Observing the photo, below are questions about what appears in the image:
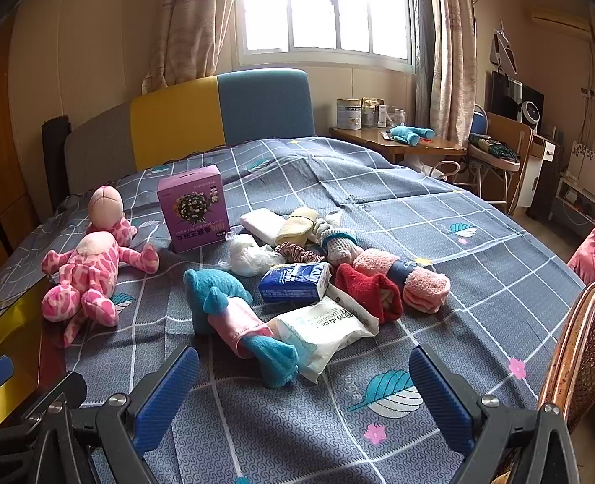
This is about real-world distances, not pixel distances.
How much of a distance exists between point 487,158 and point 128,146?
1.90m

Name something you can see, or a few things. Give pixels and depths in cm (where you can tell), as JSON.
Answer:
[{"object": "white wipes pack", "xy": [326, 333], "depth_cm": 23.2}, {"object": "pink shirt", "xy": [238, 312], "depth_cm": 22.2}, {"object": "desk", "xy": [396, 147], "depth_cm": 90.1}, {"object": "blue tissue pack", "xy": [294, 283], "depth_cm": 28.0}, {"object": "pink spotted plush doll", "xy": [87, 278], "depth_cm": 26.4}, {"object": "wicker chair", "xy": [590, 345]}]

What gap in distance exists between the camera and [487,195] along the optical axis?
159.6cm

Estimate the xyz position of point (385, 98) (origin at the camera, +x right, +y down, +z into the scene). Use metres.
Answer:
(0.516, -0.884, 1.322)

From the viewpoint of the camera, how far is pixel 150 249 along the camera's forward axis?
0.35 m

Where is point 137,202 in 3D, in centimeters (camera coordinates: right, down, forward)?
(-43.9, -11.8, 60.7)

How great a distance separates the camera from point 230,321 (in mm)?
212

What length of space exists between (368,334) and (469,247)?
0.28 m

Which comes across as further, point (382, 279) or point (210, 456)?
point (382, 279)

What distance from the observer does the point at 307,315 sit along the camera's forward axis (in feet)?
0.83

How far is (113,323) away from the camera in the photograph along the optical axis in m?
0.25

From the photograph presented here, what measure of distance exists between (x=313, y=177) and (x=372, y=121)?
0.96 meters

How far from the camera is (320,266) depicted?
30.2 centimetres

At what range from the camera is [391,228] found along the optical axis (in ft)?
1.44

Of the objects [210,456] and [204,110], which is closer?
[210,456]

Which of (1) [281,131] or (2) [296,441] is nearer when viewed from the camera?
(2) [296,441]

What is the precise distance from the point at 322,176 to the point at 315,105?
87.1 cm

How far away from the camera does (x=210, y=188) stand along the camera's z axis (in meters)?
0.37
